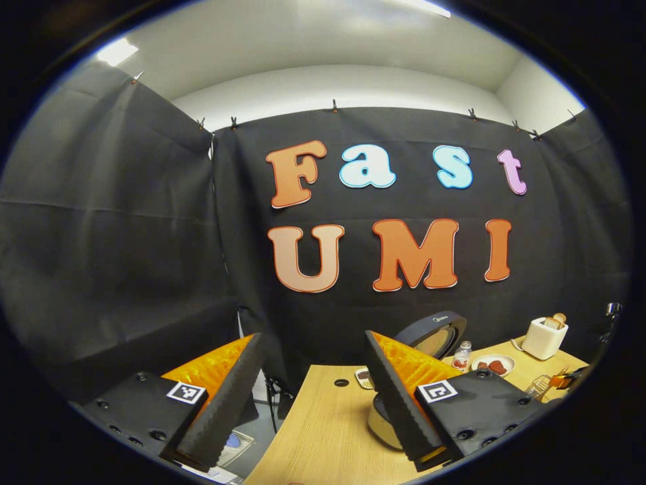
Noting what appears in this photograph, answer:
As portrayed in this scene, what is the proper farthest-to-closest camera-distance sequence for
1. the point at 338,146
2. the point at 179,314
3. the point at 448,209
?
1. the point at 338,146
2. the point at 448,209
3. the point at 179,314

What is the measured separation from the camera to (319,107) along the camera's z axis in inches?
35.50

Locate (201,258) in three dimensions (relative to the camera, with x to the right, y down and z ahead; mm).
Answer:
(-494, 73, 776)

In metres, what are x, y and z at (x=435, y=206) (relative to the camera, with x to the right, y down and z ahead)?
(0.458, -0.166, 0.782)

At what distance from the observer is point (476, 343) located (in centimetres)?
71.5

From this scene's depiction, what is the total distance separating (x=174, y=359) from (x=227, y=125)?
4.211 ft

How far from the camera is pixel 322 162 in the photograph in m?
0.873

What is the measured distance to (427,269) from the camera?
2.562ft

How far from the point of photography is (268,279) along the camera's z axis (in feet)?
3.105

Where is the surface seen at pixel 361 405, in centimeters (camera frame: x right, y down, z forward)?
(13.8, 59.5, 49.7)

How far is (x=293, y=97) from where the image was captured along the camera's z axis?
93.3 cm

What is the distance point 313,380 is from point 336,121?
4.198 ft

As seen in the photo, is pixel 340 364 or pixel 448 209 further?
pixel 340 364

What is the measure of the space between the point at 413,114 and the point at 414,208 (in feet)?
1.824

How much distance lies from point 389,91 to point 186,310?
1532 mm

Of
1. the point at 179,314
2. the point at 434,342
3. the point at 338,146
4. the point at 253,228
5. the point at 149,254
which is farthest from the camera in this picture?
the point at 253,228

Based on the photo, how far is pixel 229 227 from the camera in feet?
3.102

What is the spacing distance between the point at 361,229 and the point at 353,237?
0.047m

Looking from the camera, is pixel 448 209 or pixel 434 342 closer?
pixel 434 342

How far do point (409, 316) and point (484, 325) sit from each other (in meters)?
0.406

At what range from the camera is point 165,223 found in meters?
0.595

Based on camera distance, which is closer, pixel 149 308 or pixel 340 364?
pixel 149 308

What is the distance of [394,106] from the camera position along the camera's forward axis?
0.845m
